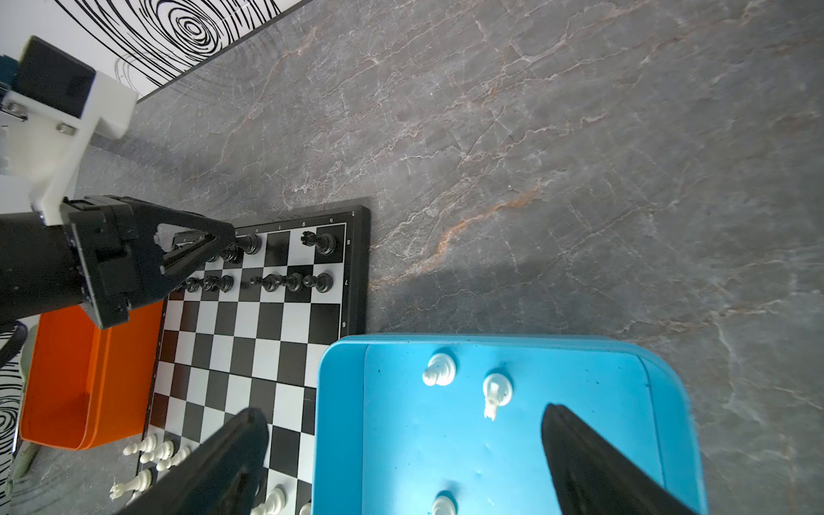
[request] If the gripper swept sideways toward the white pawn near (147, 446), which of its sides, left or right, would the gripper reach first, as seen from the camera?
A) right B) left
[reply] A)
[request] Which vertical rule-of-thirds line is the white pawn nearer to: left or right?
A) right B) left
[reply] B)
